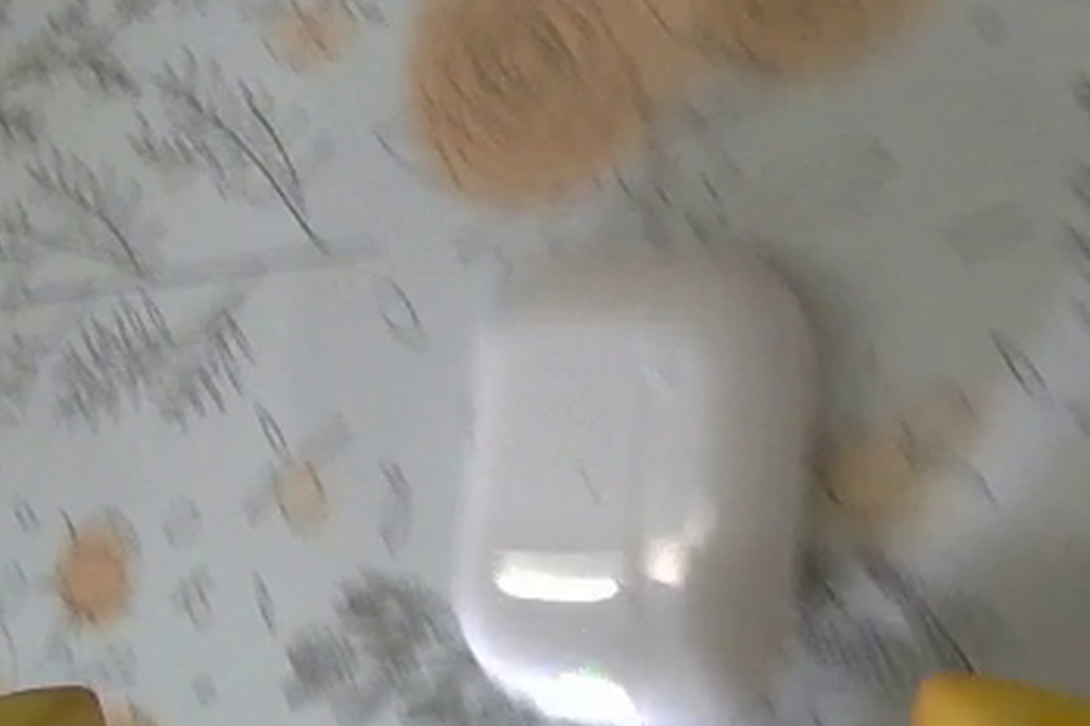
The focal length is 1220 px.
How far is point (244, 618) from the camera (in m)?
0.20
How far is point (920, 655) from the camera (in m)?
0.15
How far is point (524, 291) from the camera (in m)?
0.16
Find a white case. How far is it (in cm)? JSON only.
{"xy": [633, 484], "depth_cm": 14.3}
